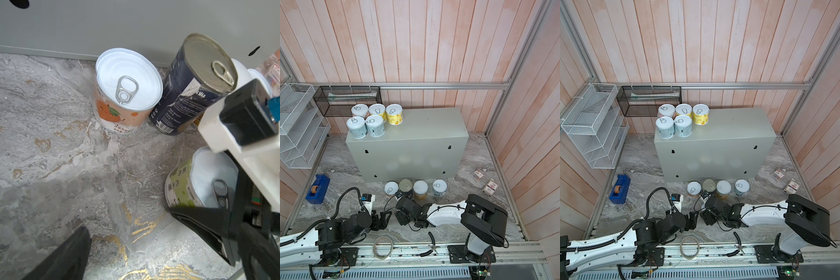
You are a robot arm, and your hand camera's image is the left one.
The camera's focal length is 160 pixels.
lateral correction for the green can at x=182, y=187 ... Right
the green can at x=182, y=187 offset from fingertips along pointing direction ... 0.07 metres
